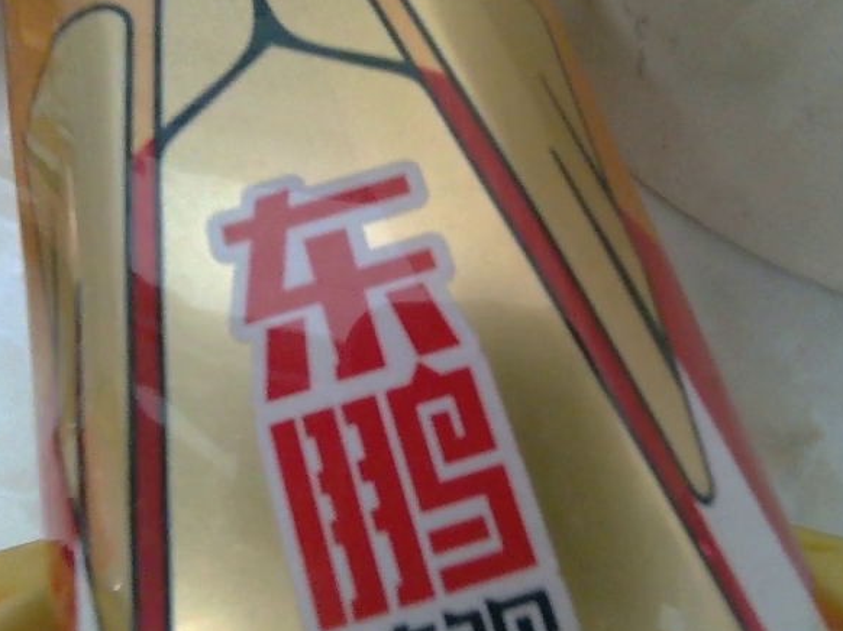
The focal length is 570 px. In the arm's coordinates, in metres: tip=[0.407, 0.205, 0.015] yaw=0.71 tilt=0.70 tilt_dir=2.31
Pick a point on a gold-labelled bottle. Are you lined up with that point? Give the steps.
Gold-labelled bottle: pixel (404, 339)
Spot straight below the gripper: (437, 545)
Error right in the image ≈ -0.001 m
Error up in the image ≈ 0.021 m
Image right, in the arm's axes = (cos(yaw), sin(yaw)) = (cos(0.71), sin(0.71)) = (0.758, 0.652)
Image up, in the arm's axes = (-sin(yaw), cos(yaw)) = (-0.652, 0.758)
Move = error right × image right + error up × image up = -0.001 × (0.758, 0.652) + 0.021 × (-0.652, 0.758) = (-0.014, 0.015) m
New position = tip + move = (0.407, 0.205) + (-0.014, 0.015) = (0.393, 0.220) m
Distance to move = √((-0.014)² + 0.015²) = 0.021 m
Lined up (within 0.02 m)? 0.021 ≥ 0.02, so no
